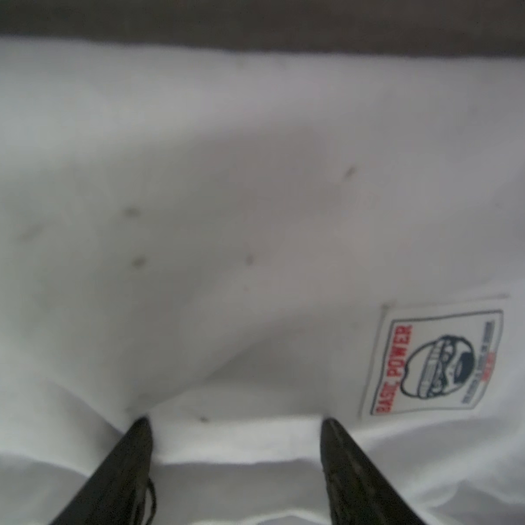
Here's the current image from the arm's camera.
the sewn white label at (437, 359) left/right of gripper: Right.
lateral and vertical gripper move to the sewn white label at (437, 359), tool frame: 2.2 inches to the right, 0.9 inches up.
